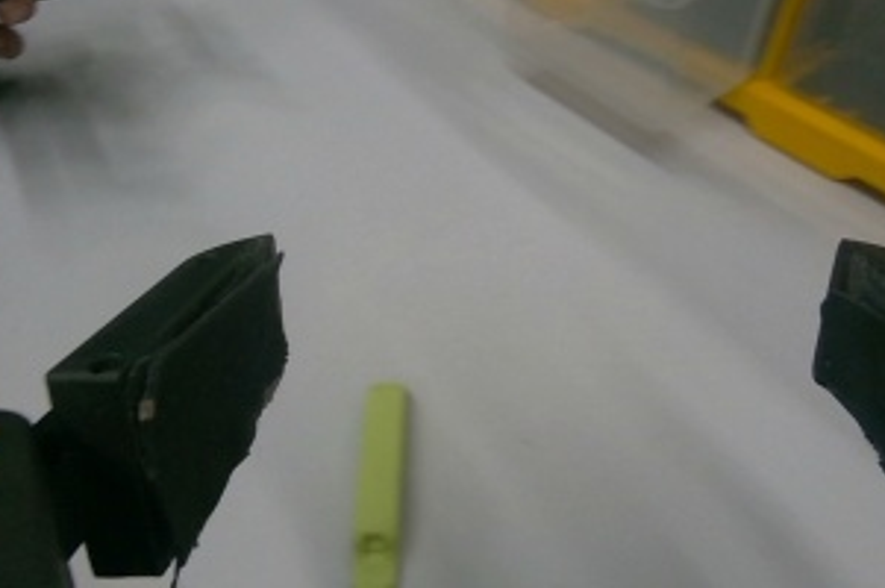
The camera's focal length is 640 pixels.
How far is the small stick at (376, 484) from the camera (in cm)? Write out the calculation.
Physical span ~ 1.5 cm
Edges: (356, 483), (405, 487)
Apparent span = sqrt((405 - 356)**2 + (487 - 483)**2) = 49 px
Depth = focal length * physical span / apparent span = 640 * 1.5 / 49 = 19.6 cm
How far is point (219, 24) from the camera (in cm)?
42.2
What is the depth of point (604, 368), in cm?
23.8
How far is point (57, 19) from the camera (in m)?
0.422
